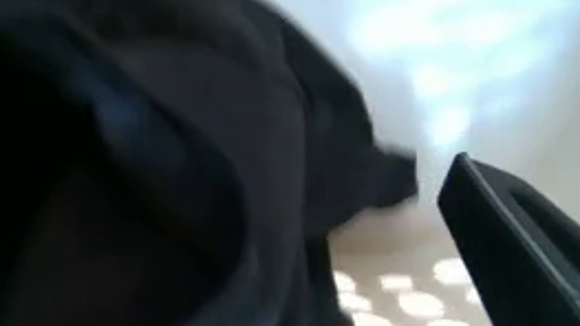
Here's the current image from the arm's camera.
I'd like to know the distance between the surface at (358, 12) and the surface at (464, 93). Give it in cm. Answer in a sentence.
The actual distance between the surface at (358, 12) and the surface at (464, 93) is close to 8.0 cm.

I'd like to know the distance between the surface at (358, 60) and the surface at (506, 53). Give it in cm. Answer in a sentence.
The actual distance between the surface at (358, 60) and the surface at (506, 53) is close to 8.5 cm.

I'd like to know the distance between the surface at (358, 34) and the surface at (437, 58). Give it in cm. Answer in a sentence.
The actual distance between the surface at (358, 34) and the surface at (437, 58) is close to 4.9 cm.

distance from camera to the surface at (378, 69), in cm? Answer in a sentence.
The estimated depth of the surface at (378, 69) from the camera is 46.3 cm.

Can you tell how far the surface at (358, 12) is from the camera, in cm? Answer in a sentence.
From the lens, the surface at (358, 12) is about 45.7 cm away.

